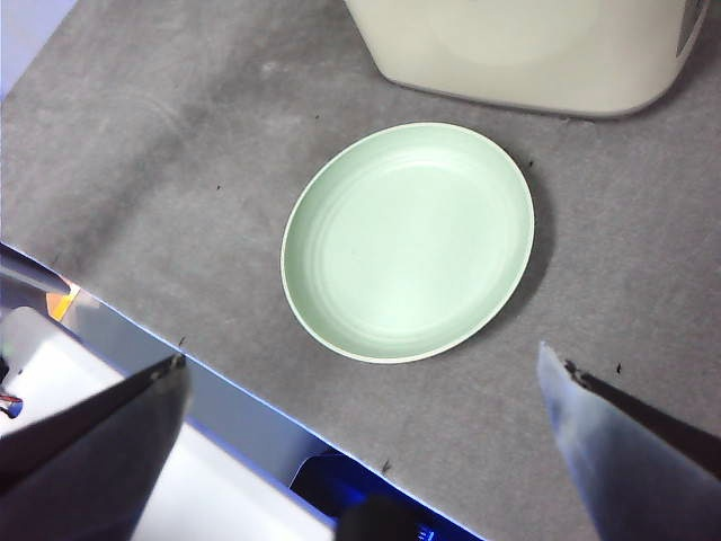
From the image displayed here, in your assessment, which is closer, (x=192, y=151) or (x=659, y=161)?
(x=659, y=161)

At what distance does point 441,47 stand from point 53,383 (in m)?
0.455

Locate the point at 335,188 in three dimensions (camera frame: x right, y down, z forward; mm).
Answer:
(-29, -67, 425)

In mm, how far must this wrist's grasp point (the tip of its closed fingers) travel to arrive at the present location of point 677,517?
73

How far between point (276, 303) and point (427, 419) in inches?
6.25

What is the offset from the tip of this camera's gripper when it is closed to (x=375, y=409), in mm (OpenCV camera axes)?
(4, 74, 225)

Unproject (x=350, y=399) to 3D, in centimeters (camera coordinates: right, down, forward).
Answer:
(-1.4, 9.5, 36.8)

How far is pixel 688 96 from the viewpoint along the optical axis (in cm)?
36.2

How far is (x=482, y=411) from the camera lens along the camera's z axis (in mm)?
332

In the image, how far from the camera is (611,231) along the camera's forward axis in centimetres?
34.7

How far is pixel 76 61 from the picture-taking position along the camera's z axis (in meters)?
0.694

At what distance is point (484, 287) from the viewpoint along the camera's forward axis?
358 millimetres

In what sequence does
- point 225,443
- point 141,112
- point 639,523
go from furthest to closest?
point 141,112 → point 225,443 → point 639,523

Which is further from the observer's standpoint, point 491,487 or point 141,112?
point 141,112

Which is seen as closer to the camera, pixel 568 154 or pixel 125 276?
pixel 568 154

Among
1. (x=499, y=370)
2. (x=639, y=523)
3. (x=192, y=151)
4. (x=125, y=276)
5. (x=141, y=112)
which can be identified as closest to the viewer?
(x=639, y=523)

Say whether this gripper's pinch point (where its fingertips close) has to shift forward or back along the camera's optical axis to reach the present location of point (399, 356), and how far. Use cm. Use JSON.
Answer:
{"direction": "forward", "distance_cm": 21.5}

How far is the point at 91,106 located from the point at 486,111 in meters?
0.498

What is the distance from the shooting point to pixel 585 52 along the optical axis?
0.316 metres

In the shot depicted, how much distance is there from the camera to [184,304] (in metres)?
0.459

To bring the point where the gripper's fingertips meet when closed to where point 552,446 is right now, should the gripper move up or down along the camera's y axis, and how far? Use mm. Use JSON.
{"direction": "down", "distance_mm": 82}

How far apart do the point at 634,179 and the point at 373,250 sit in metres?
0.193

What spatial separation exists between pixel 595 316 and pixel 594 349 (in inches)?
0.88

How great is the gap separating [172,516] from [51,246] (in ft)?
1.115

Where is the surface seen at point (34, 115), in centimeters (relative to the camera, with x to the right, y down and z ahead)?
(-44.7, -20.5, 67.9)

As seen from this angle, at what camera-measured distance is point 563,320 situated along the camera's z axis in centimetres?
33.5

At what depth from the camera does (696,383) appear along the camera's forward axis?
0.294 metres
